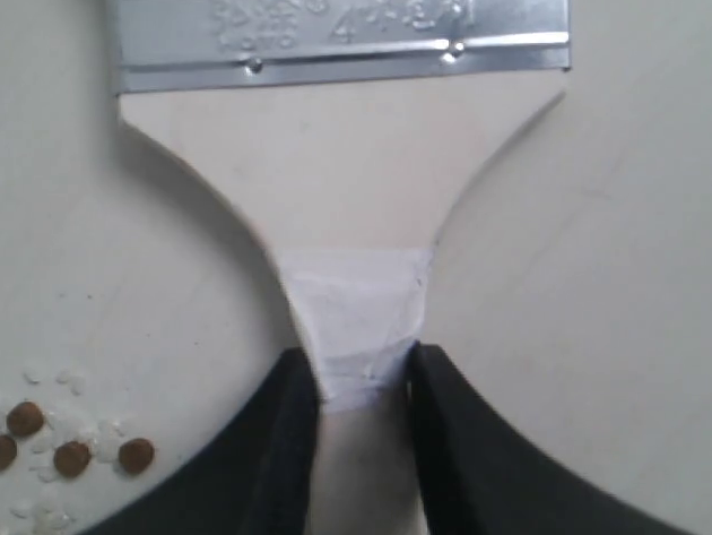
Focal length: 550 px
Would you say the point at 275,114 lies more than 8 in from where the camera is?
nope
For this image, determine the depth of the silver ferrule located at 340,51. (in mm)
around 113 mm
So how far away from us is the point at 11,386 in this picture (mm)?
around 133 mm
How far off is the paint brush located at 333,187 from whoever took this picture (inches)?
around 4.6 in
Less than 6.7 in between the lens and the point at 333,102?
yep
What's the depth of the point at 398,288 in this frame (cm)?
around 11.8 cm
